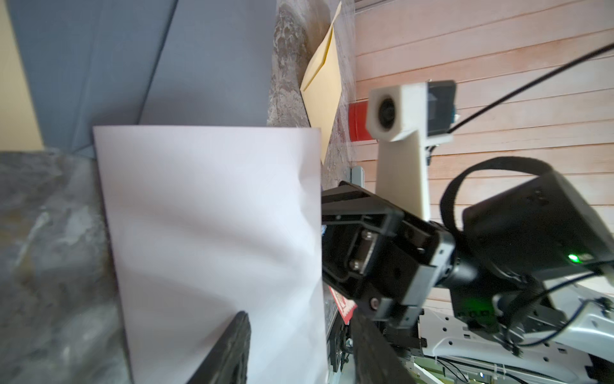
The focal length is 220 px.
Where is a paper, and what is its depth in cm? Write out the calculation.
Position in the image: (182, 271)
Edge pixels: (114, 258), (320, 251)
Size in pixels = √((320 - 114)² + (258 - 251)²) = 206 px
Physical size ≈ 9.1 cm
Distance from the camera = focal length × physical size / size in pixels = 220 × 9.1 / 206 = 9.7 cm
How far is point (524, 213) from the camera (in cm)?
13.3
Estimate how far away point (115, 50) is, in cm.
7.9
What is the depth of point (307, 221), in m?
0.12
